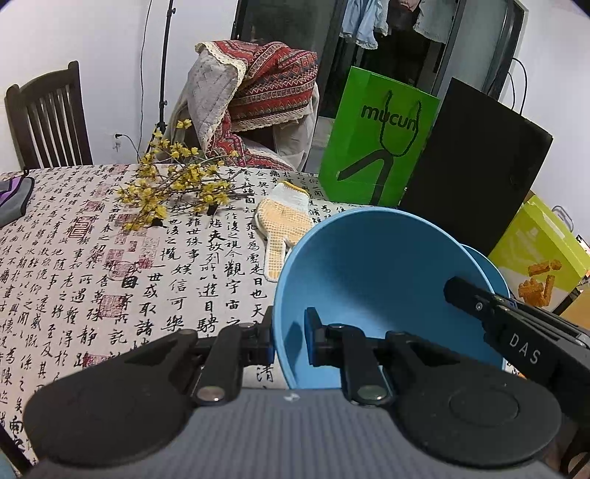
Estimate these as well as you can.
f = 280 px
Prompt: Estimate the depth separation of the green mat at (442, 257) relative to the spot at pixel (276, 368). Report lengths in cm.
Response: Green mat not visible.

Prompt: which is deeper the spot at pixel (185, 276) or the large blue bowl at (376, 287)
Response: The spot at pixel (185, 276).

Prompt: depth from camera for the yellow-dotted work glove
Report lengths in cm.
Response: ~46.6 cm.

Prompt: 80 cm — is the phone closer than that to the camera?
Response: Not in view.

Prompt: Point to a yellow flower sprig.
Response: (177, 188)

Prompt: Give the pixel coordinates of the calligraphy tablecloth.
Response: (92, 265)

